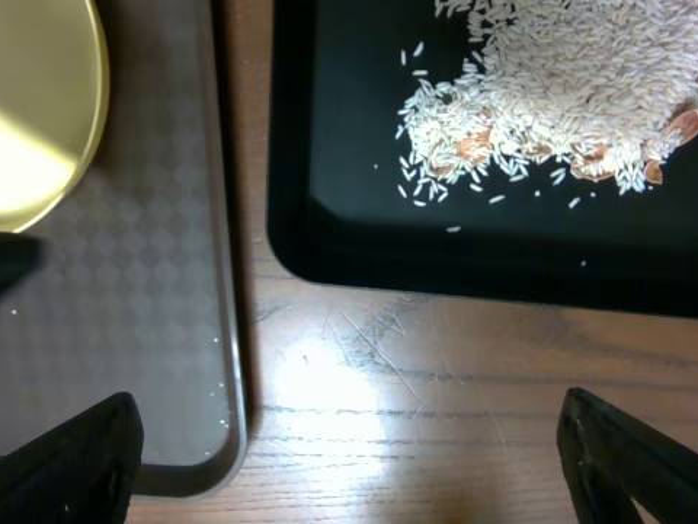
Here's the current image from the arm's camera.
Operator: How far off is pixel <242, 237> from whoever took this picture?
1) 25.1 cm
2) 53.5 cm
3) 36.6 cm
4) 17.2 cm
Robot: 1
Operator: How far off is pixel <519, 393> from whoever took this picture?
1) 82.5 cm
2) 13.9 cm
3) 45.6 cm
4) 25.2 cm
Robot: 4
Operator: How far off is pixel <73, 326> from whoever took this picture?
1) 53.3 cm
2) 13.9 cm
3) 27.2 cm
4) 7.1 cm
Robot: 3
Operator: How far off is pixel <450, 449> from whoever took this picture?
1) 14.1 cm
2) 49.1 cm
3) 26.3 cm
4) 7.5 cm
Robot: 3
